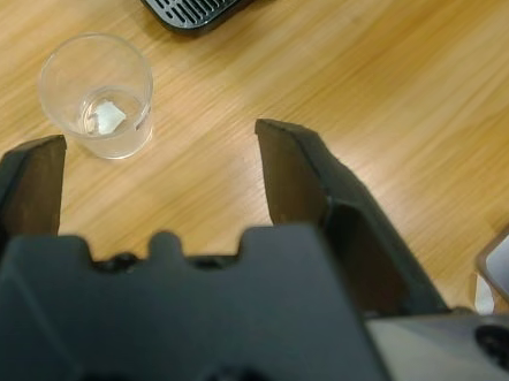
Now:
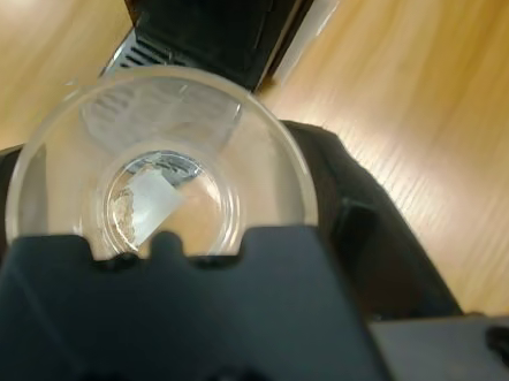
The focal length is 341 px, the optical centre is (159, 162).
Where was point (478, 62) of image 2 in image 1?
[407, 35]
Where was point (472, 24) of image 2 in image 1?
[414, 11]
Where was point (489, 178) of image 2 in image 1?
[383, 107]
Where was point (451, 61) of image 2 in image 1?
[390, 28]
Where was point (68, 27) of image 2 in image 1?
out of view
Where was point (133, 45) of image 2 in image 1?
out of view
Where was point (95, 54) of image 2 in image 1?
out of view
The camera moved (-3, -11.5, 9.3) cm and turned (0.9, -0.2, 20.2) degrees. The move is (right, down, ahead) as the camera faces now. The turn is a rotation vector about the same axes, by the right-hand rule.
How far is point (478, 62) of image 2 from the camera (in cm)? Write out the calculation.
Same point in image 1: (407, 35)
Lens distortion: small
Without the rotation = (407, 35) rotated by (-0.9, 0.2, -20.2) degrees = (349, -37)
Shift in x = 349 - 478 = -129 px
Pixels from centre = 349 - 159 = 190 px
Depth = (focal length * move right - pixels from centre * move ahead) / shift = (341 * (-3) - 190 * 9.3) / (-129) = (-1023 - 1767) / (-129) = -2790 / (-129) = 21.6 cm
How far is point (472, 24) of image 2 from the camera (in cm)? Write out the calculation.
Same point in image 1: (414, 11)
Lens distortion: too large to triangulate
Estimated depth ≈ 21.5 cm
